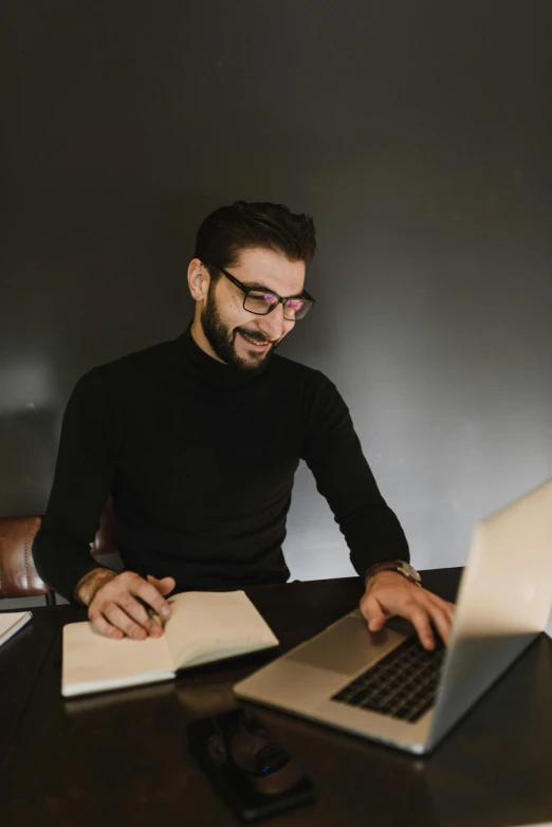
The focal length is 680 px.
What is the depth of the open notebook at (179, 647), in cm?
92.0
